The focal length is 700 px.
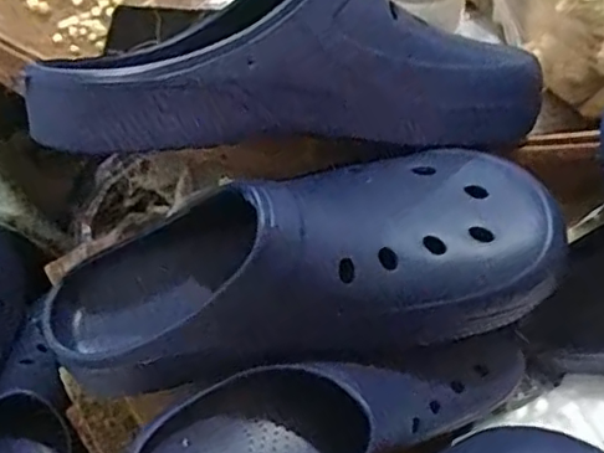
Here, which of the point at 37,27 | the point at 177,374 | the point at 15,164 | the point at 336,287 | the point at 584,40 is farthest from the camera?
the point at 15,164

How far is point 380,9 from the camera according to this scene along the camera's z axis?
39.5cm

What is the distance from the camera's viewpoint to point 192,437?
1.439ft

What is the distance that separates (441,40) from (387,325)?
0.169 m

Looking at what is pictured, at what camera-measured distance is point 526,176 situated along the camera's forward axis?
400mm

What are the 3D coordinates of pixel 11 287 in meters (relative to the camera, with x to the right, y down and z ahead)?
(-0.272, 0.058, 0.662)

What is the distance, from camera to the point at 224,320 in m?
0.383

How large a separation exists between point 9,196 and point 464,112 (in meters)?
0.776

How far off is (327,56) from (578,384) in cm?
27.4

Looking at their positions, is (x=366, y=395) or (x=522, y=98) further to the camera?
(x=522, y=98)

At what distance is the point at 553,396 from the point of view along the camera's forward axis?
46.6 cm

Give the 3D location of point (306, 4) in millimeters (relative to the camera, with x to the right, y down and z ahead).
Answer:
(2, -116, 379)

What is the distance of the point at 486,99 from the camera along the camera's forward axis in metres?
0.426

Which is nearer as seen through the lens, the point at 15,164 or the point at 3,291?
the point at 3,291

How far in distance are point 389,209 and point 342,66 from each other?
8.2 centimetres

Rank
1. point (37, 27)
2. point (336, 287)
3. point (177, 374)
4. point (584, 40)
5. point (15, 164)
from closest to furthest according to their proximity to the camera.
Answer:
point (336, 287), point (177, 374), point (584, 40), point (37, 27), point (15, 164)

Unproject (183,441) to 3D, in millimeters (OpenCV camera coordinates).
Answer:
(-75, 135, 437)

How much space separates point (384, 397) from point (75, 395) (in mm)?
253

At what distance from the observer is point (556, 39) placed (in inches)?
20.89

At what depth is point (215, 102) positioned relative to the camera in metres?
0.374

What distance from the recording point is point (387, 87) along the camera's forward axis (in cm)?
40.3

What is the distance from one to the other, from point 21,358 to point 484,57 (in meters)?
0.478

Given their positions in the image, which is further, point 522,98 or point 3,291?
point 3,291
